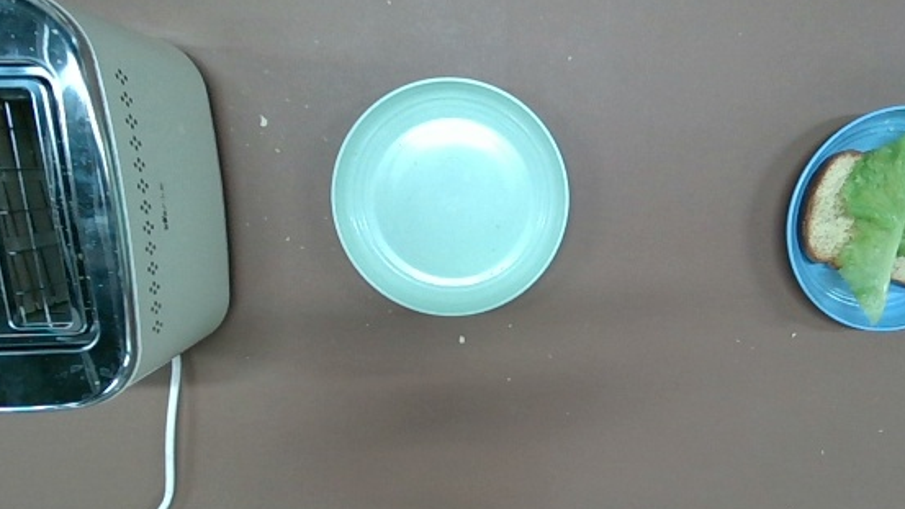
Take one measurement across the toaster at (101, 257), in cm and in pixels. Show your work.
True span: about 23.2 cm
Opposite edges: (101, 20), (101, 400)
Span in the image = 400 - 20 = 380 px
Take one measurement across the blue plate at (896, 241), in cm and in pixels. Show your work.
True span: about 20.0 cm
Opposite edges: (896, 107), (896, 329)
Span in the image = 329 - 107 = 222 px
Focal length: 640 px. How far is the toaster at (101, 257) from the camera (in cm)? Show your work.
Depth = focal length * true span / span in the image = 640 * 23.2 / 380 = 39.1 cm
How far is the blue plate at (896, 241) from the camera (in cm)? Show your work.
Depth = focal length * true span / span in the image = 640 * 20.0 / 222 = 57.7 cm
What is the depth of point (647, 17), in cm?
53.0
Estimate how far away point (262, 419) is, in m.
0.591
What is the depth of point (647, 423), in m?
0.611
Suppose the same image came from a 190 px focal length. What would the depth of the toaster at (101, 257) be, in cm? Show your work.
Depth = focal length * true span / span in the image = 190 * 23.2 / 380 = 11.6 cm
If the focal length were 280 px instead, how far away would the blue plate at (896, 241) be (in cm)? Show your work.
Depth = focal length * true span / span in the image = 280 * 20.0 / 222 = 25.2 cm
